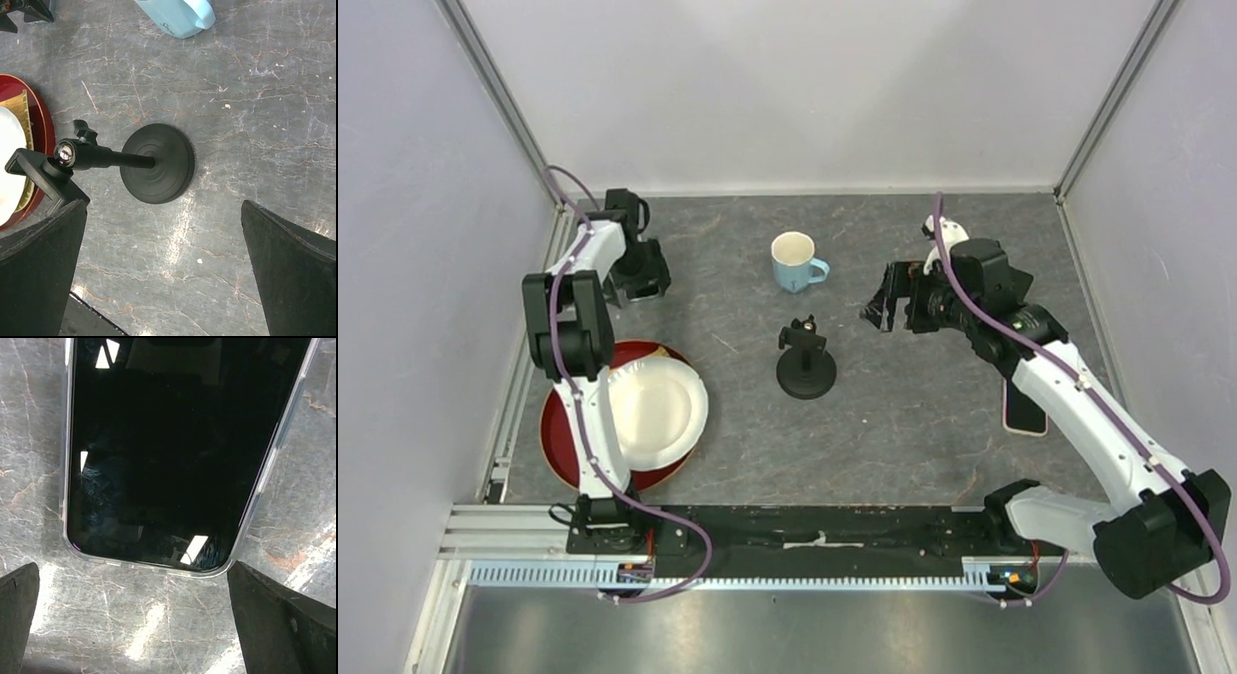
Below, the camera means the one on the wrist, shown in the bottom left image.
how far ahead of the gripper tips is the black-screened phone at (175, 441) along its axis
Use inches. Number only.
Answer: 0.7
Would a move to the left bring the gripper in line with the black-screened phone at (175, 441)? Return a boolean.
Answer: false
